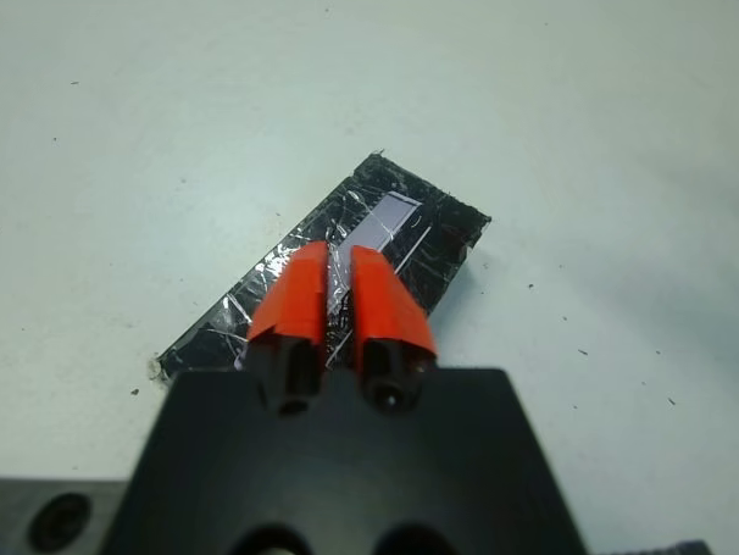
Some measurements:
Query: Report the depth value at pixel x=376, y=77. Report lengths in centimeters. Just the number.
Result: 20.6
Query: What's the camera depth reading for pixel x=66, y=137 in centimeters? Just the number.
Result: 13.8
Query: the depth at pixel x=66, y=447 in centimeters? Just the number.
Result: 9.0
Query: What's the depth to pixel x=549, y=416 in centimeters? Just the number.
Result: 13.0
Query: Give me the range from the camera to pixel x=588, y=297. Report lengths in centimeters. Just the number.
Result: 16.2
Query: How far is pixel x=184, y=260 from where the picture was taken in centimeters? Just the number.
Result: 12.5
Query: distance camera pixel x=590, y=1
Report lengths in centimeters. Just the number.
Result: 34.7
